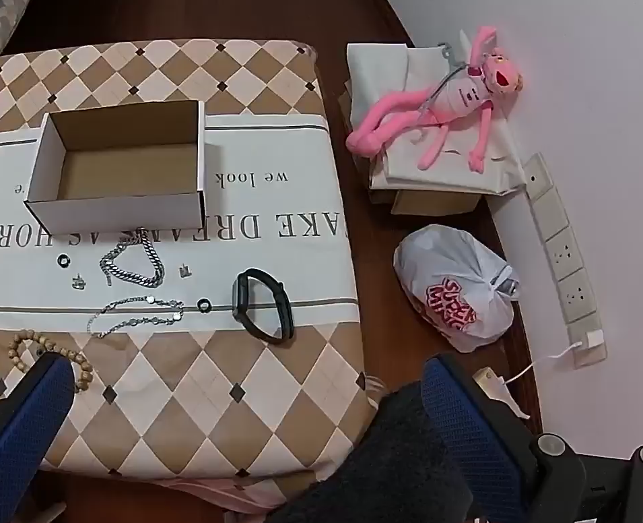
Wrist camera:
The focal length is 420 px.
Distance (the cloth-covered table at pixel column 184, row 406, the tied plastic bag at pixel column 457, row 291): 57.0 centimetres
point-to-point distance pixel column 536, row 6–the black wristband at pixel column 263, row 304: 80.5 centimetres
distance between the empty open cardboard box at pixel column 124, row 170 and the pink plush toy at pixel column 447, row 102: 71.5 centimetres
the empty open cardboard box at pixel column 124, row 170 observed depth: 42.3 centimetres
